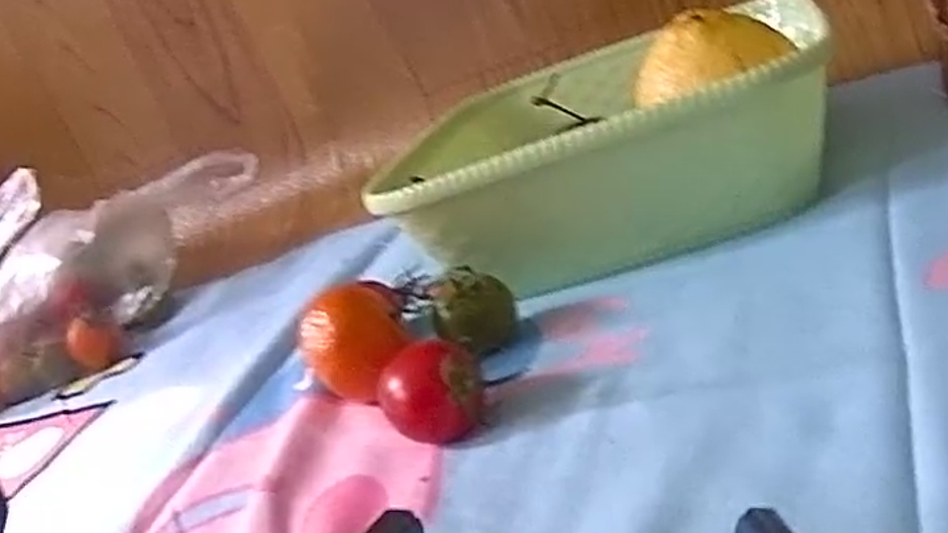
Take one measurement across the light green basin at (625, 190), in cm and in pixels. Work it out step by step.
Real span ≈ 15.1 cm
Edge pixels: (398, 226), (828, 94)
Span in the image = √((828 - 398)² + (226 - 94)²) = 450 px
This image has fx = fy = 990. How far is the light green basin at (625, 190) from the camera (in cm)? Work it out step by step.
Distance = focal length × real span / span in the image = 990 × 15.1 / 450 = 33.2 cm
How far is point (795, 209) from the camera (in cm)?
32.5
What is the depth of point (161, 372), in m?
0.446
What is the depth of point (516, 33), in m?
0.523
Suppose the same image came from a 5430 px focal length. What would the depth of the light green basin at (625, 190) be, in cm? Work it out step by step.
Distance = focal length × real span / span in the image = 5430 × 15.1 / 450 = 182.2 cm
